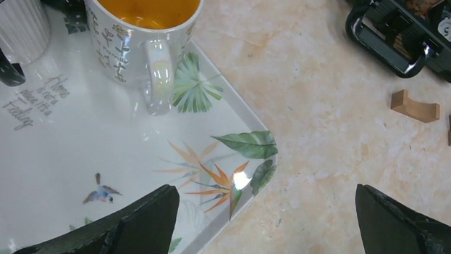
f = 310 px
Q1. To tow the mug at (1, 25) toward the nearer side edge of the picture, do you pull it left?
A1. Yes

Q2. If you guide a person facing the camera toward the mug at (1, 25) by clock directions, with 12 straight ahead, is it closer to 9 o'clock or 3 o'clock?
A2. 3 o'clock

